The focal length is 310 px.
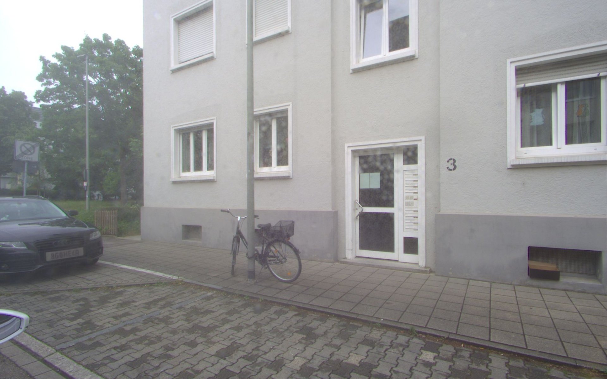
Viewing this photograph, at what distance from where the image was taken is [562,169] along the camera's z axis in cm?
448

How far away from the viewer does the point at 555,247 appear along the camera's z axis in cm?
443

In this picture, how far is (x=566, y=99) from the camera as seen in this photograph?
457cm

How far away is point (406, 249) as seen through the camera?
19.3 feet

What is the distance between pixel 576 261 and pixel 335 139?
4331 millimetres

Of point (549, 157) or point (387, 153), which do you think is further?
point (387, 153)

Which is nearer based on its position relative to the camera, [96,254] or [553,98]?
[553,98]

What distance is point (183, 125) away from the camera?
28.9 ft

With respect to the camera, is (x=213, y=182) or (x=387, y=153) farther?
(x=213, y=182)

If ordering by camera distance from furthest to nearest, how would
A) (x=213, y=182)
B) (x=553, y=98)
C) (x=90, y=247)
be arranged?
(x=213, y=182)
(x=90, y=247)
(x=553, y=98)

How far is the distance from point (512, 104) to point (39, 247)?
808 cm

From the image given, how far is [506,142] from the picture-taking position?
4808 millimetres

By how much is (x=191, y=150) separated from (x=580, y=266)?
925cm

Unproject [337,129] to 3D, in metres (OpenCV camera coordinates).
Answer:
(0.70, -1.32, 6.46)

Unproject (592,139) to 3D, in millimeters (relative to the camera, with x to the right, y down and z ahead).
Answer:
(4239, -792, 4562)

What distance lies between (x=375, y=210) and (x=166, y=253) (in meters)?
5.05

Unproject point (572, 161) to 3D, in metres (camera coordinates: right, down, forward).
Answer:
(3.75, -0.46, 4.34)

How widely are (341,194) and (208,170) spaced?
410 centimetres

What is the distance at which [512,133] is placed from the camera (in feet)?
15.7

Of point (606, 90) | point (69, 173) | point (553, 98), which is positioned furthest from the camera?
point (69, 173)

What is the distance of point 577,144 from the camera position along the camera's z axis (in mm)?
4666

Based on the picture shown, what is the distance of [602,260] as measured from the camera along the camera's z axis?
4.28 m

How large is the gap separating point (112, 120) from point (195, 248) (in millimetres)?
20586
